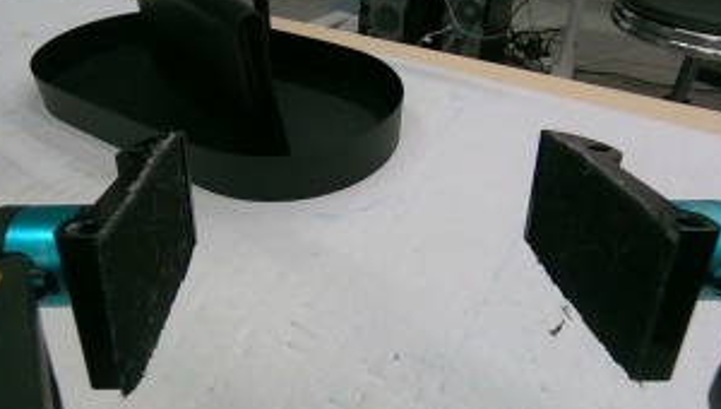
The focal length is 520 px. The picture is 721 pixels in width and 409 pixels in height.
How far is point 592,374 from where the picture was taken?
0.680ft

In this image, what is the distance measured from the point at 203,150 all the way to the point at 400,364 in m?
0.151

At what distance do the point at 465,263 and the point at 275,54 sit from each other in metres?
0.243

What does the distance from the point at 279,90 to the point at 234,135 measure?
81 mm

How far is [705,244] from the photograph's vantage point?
0.075m

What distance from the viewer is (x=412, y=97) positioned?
1.259 ft

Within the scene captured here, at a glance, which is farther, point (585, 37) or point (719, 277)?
point (585, 37)

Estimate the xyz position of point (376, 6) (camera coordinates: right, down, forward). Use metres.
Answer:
(0.045, -0.611, 1.602)

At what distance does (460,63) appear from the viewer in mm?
453

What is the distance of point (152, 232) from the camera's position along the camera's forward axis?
0.091m

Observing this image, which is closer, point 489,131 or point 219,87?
point 219,87

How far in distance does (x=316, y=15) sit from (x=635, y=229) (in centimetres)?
247.5

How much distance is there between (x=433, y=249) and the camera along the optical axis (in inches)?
10.25

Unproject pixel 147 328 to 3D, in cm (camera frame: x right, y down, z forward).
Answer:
(-3.7, 2.1, 8.8)

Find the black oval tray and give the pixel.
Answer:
(352, 133)

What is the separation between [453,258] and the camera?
25.5 centimetres

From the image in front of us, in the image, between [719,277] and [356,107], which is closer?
[719,277]

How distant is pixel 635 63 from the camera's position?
1953mm

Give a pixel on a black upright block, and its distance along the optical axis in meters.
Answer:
(195, 51), 0.319 meters
